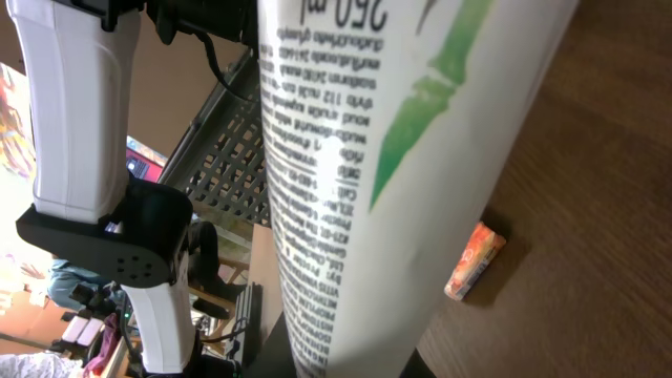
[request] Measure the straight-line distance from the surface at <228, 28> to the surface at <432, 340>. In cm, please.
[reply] 33.3
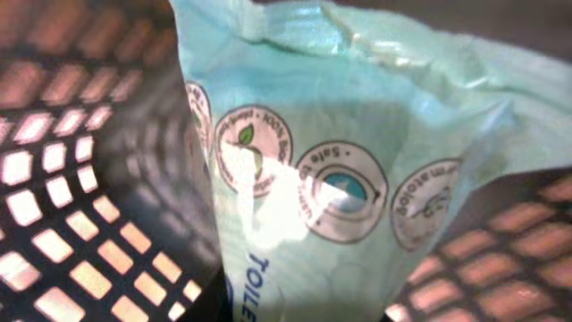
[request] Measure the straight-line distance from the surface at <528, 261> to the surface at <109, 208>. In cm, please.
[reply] 28.0
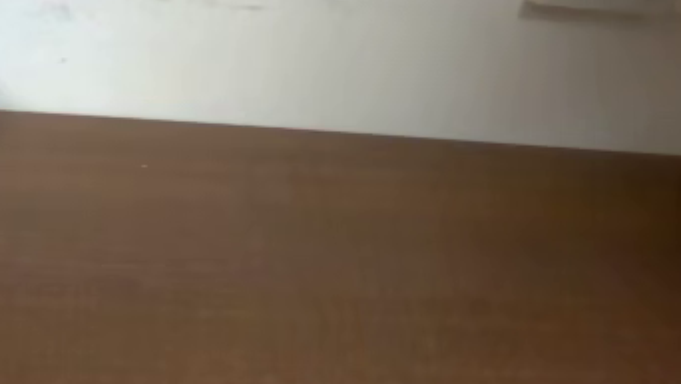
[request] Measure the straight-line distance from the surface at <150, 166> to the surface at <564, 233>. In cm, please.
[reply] 34.1
